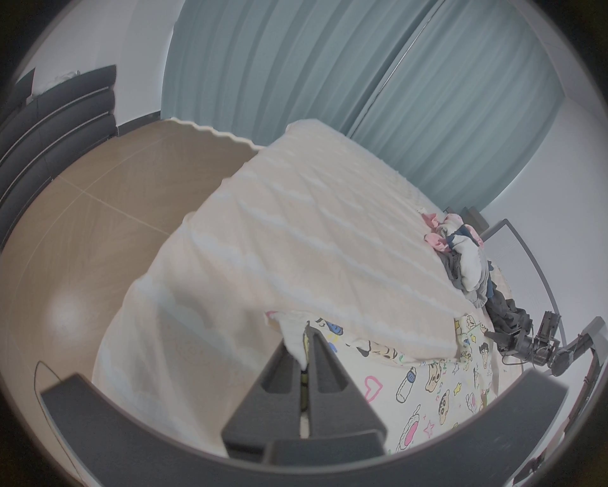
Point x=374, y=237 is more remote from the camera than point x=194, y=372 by 8 in.
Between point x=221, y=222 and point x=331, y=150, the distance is 20 in.
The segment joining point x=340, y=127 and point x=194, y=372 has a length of 55 in.
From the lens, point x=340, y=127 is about 41 in away.
